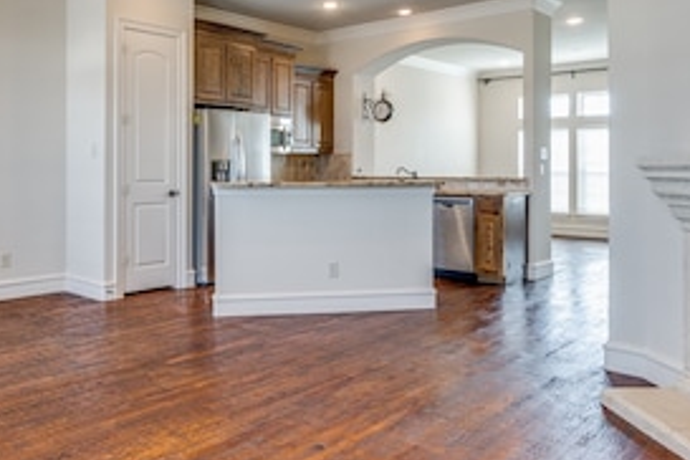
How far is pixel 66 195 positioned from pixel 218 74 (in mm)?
1948

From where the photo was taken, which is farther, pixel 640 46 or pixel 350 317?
pixel 350 317

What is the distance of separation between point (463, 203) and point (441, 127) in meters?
4.47

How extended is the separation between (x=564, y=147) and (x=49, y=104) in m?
8.28

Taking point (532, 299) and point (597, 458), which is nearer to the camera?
point (597, 458)

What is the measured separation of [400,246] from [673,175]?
233 centimetres

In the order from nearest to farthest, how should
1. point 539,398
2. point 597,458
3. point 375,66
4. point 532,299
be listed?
point 597,458
point 539,398
point 532,299
point 375,66

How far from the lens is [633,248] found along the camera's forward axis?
3.84 metres

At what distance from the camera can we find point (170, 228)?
6041mm

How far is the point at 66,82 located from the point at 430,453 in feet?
15.0

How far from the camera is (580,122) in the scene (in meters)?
11.0

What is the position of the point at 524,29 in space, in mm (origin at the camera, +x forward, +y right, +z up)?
(6800, 1764, 2053)

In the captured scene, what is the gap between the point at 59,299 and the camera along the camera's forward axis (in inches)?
215

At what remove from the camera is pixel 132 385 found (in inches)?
137

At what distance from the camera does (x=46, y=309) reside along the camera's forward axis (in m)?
5.09

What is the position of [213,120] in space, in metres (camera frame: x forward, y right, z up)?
(6.39, -1.32, 1.11)

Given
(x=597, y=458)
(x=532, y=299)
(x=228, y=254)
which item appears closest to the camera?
(x=597, y=458)

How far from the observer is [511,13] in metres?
6.85

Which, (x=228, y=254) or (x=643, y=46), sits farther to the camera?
(x=228, y=254)

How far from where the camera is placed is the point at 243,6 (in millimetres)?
6845

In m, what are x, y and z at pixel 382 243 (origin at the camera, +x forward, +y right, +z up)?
(5.30, 0.26, -0.08)

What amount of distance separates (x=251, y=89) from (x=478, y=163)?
617cm

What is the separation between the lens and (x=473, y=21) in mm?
7157
